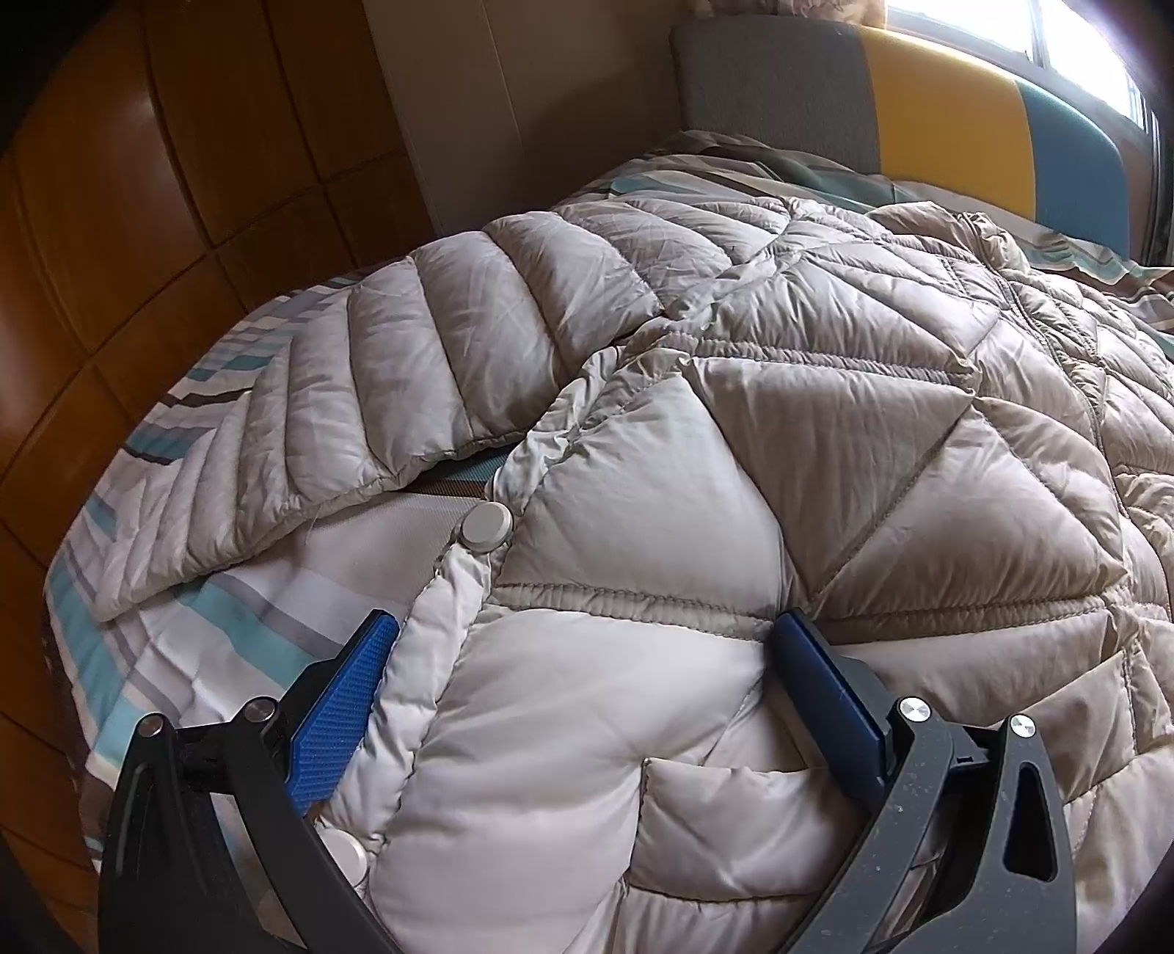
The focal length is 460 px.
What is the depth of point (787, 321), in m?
0.13
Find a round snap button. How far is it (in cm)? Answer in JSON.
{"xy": [486, 525], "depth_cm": 11.4}
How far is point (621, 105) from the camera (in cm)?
86.4
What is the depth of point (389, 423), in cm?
17.4
